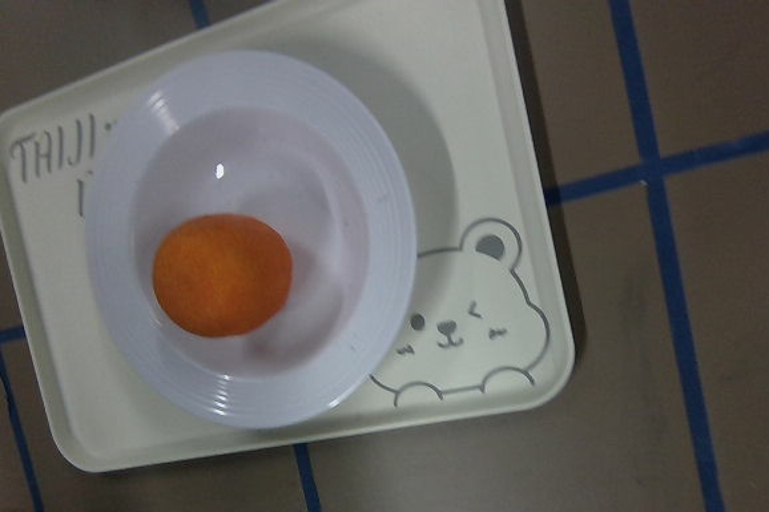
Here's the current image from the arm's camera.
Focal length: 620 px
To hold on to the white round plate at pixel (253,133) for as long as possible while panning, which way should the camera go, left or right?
left
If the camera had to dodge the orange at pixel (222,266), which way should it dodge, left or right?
right
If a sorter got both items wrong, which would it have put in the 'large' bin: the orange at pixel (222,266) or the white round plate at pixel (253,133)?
the orange
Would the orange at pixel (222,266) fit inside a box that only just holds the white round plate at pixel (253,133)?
yes
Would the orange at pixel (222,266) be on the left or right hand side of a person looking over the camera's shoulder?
left
